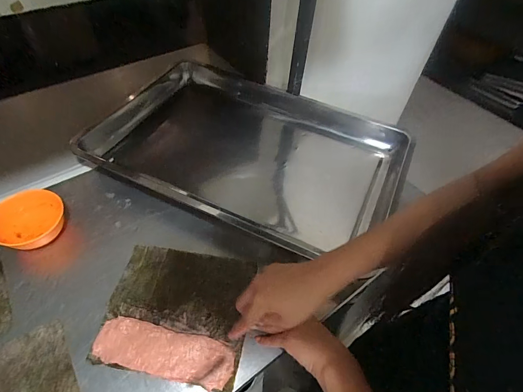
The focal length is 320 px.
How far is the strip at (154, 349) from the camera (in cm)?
42.3
